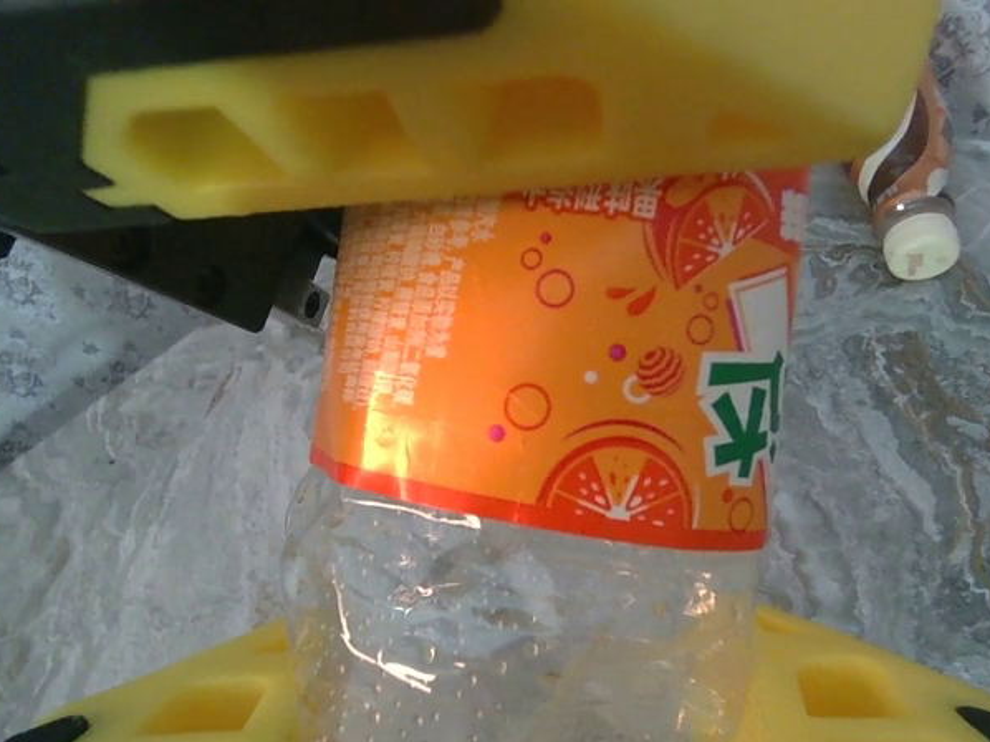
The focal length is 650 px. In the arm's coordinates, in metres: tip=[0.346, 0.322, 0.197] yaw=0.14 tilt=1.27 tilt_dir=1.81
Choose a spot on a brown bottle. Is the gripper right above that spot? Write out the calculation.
Brown bottle: at (904, 156)
Going straight down, the gripper lands at: (516, 642)
Gap right in the picture ≈ 0.185 m
Gap up in the picture ≈ 0.288 m
Picture right, in the arm's axes = (cos(yaw), sin(yaw)) = (cos(0.14), sin(0.14)) = (0.990, 0.140)
Picture up, in the arm's axes = (-sin(yaw), cos(yaw)) = (-0.140, 0.990)
Move = gap right × picture right + gap up × picture up = 0.185 × (0.990, 0.140) + 0.288 × (-0.140, 0.990) = (0.143, 0.311) m
New position = tip + move = (0.346, 0.322) + (0.143, 0.311) = (0.489, 0.633) m
Distance to move = √(0.143² + 0.311²) = 0.342 m
Lined up (within 0.02 m)? 0.342 ≥ 0.02, so no
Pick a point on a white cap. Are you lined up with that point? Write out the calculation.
White cap: at (921, 247)
Going straight down, the gripper lands at: (516, 642)
Gap right in the picture ≈ 0.172 m
Gap up in the picture ≈ 0.235 m
Picture right, in the arm's axes = (cos(yaw), sin(yaw)) = (cos(0.14), sin(0.14)) = (0.990, 0.140)
Picture up, in the arm's axes = (-sin(yaw), cos(yaw)) = (-0.140, 0.990)
Move = gap right × picture right + gap up × picture up = 0.172 × (0.990, 0.140) + 0.235 × (-0.140, 0.990) = (0.137, 0.257) m
New position = tip + move = (0.346, 0.322) + (0.137, 0.257) = (0.483, 0.579) m
Distance to move = √(0.137² + 0.257²) = 0.291 m
Lined up (within 0.02 m)? 0.291 ≥ 0.02, so no
